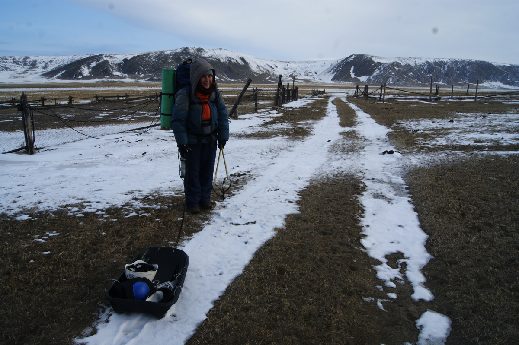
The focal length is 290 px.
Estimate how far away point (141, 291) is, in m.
2.465
